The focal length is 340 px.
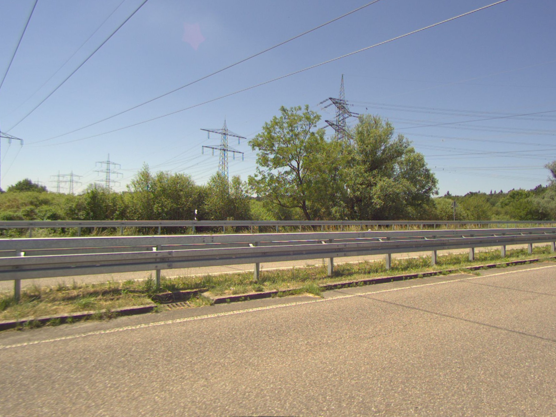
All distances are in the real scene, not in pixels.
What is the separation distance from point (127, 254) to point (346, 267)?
5078 millimetres

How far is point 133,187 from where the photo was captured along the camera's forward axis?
1051 inches

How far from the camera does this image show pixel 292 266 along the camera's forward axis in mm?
8539

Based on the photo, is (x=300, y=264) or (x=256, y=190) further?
(x=256, y=190)

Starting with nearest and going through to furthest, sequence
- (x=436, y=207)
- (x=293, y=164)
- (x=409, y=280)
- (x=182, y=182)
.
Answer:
1. (x=409, y=280)
2. (x=182, y=182)
3. (x=293, y=164)
4. (x=436, y=207)

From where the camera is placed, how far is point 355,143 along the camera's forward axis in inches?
1629

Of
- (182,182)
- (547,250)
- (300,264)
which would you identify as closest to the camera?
(300,264)

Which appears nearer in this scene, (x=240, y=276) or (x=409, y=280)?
(x=240, y=276)

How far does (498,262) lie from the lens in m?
10.3

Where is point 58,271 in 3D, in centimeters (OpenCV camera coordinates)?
(-323, 90, 494)

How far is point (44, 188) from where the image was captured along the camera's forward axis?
111 ft

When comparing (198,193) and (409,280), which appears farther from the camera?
(198,193)

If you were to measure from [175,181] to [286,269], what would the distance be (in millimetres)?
22001

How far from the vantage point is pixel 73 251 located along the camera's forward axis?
5598 millimetres

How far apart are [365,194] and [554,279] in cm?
3161

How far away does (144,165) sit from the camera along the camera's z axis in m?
26.9

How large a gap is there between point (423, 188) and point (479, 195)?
18930 millimetres

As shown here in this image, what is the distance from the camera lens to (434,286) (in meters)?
6.87

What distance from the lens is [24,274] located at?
4690 millimetres

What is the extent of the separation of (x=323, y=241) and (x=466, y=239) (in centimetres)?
585

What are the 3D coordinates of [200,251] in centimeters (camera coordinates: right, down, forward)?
(-140, 75, 609)

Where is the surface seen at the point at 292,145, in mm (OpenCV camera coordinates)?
(1324, -5503, 31132)

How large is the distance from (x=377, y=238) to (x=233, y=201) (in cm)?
2243
